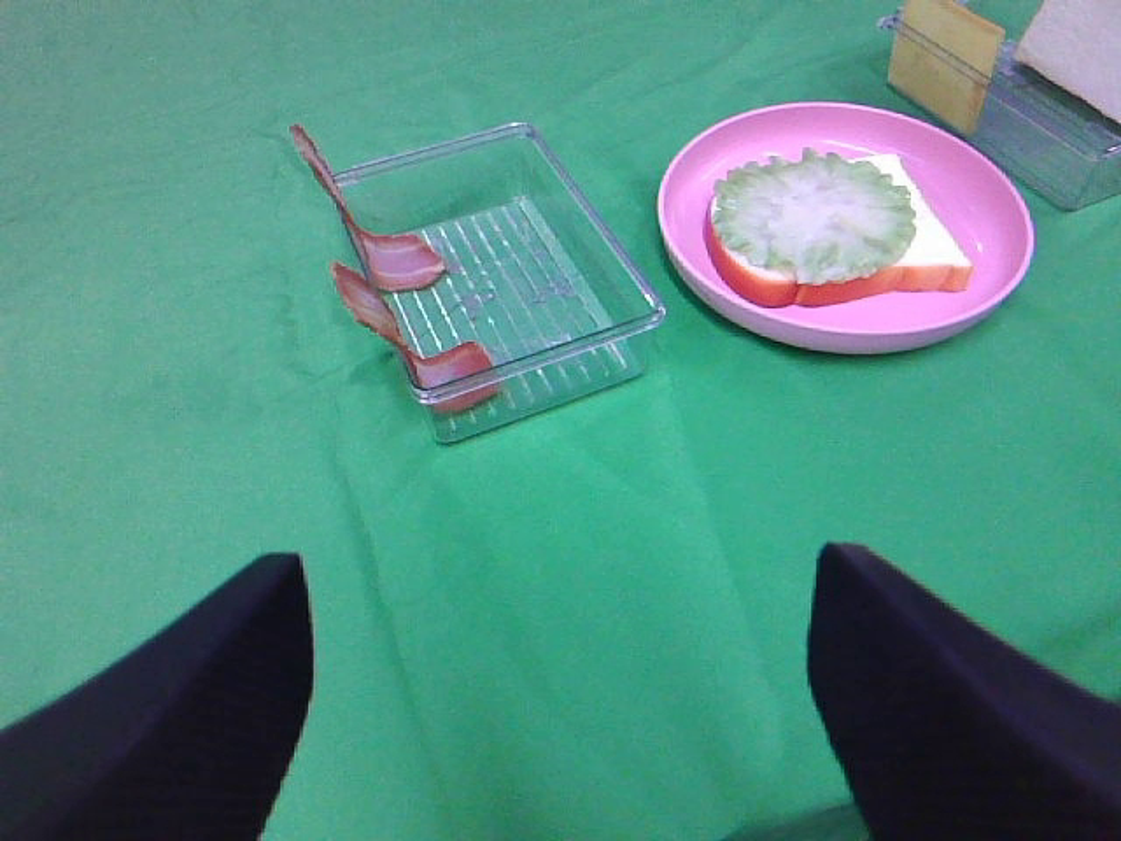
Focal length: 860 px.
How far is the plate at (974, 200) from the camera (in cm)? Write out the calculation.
Actual span: about 20.6 cm
Edge pixels: (661, 227), (1032, 227)
Apparent span = 1032 - 661 = 371 px
Distance from the camera = focal length * actual span / apparent span = 860 * 20.6 / 371 = 47.8 cm
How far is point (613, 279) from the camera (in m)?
0.474
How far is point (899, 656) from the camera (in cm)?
9.5
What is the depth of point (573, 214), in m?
0.503
